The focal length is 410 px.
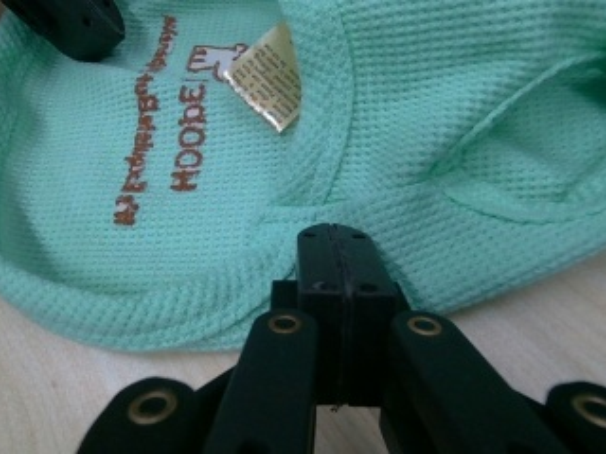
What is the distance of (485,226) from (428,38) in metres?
0.05

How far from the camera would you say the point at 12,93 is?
0.15 m

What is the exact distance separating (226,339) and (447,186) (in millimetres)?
63

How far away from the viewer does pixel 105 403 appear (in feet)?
0.35

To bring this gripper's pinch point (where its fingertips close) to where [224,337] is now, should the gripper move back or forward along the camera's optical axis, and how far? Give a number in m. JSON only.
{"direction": "back", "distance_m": 0.023}

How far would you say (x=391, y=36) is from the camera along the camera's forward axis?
0.11 meters

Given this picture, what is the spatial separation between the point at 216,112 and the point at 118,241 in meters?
0.05

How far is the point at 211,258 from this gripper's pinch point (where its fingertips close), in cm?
3.3

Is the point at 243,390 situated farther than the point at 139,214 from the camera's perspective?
No

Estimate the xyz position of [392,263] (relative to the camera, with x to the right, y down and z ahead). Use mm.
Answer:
(20, 8, 93)

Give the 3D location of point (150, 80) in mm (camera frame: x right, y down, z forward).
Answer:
(-56, -54, 148)

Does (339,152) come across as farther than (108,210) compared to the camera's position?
No

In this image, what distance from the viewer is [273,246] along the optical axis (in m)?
0.10

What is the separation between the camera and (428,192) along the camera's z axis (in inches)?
3.89

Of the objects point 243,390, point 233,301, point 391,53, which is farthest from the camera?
point 391,53

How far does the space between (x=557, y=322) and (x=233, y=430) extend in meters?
0.09

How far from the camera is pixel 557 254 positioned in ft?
0.30

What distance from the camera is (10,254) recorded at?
0.410 ft

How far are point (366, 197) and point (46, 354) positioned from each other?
3.86 inches

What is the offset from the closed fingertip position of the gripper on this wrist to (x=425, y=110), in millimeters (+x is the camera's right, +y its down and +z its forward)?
(29, -39, 3)

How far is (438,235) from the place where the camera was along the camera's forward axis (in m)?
0.10

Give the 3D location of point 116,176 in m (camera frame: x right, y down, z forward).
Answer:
(-0.062, -0.017, 0.135)

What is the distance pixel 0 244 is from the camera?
126mm

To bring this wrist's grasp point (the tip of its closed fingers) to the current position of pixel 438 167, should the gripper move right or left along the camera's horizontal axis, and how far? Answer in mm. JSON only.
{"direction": "right", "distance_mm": 27}

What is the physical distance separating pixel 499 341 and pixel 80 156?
0.468ft

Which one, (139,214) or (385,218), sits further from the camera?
(139,214)

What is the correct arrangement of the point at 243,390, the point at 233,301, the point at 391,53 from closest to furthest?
1. the point at 243,390
2. the point at 233,301
3. the point at 391,53
